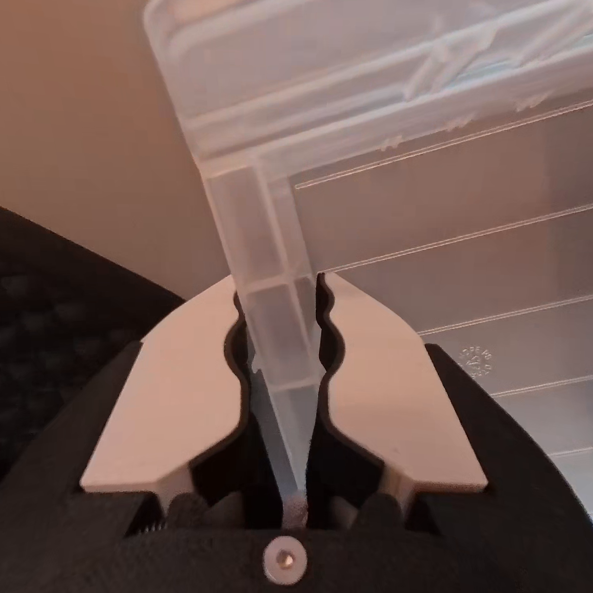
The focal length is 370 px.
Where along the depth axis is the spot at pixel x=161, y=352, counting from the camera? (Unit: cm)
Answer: around 8.9 cm
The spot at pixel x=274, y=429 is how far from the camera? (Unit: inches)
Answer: around 6.7 in
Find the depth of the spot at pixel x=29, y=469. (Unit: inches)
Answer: around 2.5 in
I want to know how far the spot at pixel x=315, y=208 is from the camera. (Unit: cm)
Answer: around 14.4 cm
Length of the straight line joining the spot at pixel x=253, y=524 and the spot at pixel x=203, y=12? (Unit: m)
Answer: around 0.193 m
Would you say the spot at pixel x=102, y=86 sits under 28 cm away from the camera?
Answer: yes
